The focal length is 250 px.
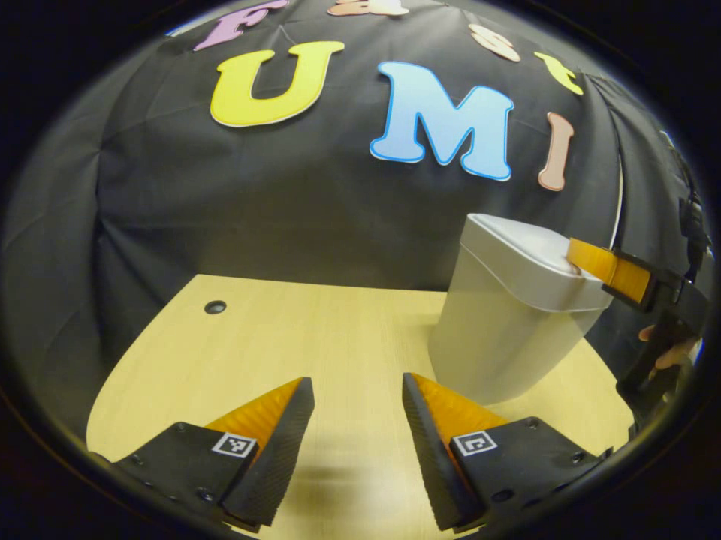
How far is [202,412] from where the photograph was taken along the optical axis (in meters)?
0.245

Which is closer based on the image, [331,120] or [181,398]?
[181,398]

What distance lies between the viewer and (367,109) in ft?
1.403

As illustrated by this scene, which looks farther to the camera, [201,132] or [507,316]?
[201,132]

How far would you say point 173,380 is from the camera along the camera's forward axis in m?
0.280

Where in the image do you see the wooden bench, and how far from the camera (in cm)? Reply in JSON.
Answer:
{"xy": [297, 337], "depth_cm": 45.1}

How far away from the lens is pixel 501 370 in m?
0.249

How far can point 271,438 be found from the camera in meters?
0.071

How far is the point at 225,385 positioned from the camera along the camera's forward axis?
12.19 inches

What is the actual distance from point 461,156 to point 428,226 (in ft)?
0.717

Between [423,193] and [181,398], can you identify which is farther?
[423,193]

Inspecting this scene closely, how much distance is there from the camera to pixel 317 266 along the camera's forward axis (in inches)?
23.99

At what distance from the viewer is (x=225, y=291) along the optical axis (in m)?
0.560

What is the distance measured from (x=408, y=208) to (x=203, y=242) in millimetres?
551

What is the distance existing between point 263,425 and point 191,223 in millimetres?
654

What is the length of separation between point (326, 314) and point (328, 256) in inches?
6.59

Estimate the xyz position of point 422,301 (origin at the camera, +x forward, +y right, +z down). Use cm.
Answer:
(62.1, 16.6, 9.4)

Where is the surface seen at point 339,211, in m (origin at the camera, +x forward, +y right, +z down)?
(0.543, -0.049, -0.156)
